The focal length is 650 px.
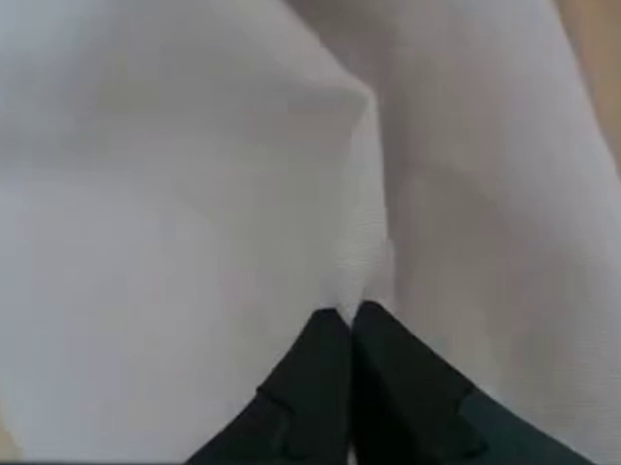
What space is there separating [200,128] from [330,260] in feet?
0.133

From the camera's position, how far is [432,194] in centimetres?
12.6

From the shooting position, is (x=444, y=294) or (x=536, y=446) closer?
(x=536, y=446)

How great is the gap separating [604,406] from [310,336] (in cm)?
6.3

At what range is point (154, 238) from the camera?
0.469ft

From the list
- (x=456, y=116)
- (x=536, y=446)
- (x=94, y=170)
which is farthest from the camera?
(x=94, y=170)

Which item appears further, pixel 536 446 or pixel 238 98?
pixel 238 98

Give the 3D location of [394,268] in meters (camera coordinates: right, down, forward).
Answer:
(0.016, 0.007, 0.128)

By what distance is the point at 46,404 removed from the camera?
15.1cm

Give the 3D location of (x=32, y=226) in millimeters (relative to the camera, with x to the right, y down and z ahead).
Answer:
(-66, -1, 152)

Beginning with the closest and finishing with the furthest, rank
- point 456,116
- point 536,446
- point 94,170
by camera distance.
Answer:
1. point 536,446
2. point 456,116
3. point 94,170

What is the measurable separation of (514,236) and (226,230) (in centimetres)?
5.8

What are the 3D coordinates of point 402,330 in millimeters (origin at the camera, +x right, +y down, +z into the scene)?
(13, 14, 91)

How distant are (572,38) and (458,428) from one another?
0.286 ft

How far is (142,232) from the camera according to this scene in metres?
0.144

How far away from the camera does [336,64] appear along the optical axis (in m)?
0.130

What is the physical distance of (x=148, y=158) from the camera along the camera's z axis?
14.3 centimetres

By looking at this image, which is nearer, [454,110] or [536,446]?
[536,446]

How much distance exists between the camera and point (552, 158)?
12.0 centimetres

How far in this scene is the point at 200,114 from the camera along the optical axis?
0.138m

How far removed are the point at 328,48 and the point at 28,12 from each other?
2.81 inches

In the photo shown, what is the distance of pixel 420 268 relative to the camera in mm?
127
